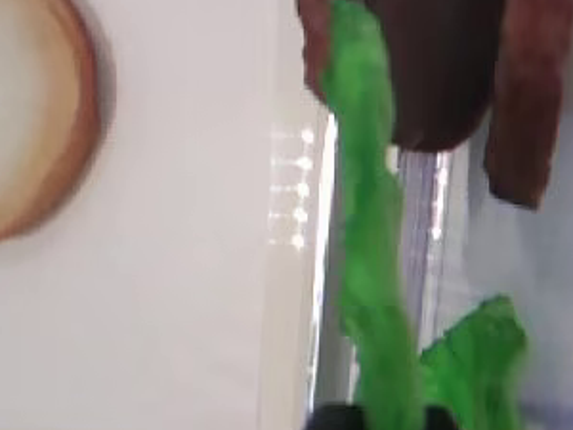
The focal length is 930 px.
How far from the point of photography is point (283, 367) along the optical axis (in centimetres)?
30.7

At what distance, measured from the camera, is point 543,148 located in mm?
201

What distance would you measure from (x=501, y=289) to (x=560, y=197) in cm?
3.5

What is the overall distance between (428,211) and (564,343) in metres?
0.06

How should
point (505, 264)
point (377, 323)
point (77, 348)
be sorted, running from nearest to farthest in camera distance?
point (377, 323), point (505, 264), point (77, 348)

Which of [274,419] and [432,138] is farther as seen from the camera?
[274,419]

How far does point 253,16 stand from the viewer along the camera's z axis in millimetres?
303

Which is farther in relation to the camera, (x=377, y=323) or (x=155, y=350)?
(x=155, y=350)

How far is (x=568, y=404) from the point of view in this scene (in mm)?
290

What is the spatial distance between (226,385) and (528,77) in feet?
0.53

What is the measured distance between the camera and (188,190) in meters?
0.31

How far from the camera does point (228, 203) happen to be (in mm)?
307

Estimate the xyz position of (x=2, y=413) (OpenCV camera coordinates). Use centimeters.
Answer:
(-9.7, 6.9, 33.1)

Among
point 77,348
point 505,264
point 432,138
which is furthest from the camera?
point 77,348

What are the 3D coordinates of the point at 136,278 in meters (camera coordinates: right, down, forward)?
(-0.049, 0.021, 0.316)

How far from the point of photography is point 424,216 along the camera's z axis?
0.976 ft

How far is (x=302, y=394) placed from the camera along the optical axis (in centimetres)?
30.4

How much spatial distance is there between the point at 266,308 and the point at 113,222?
0.190ft

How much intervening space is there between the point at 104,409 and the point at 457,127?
0.16 metres

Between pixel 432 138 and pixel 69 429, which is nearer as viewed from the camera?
pixel 432 138

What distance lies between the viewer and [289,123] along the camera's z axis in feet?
0.99

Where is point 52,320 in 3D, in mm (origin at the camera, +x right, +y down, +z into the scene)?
(-78, 36, 323)

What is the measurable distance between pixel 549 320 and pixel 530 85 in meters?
0.12
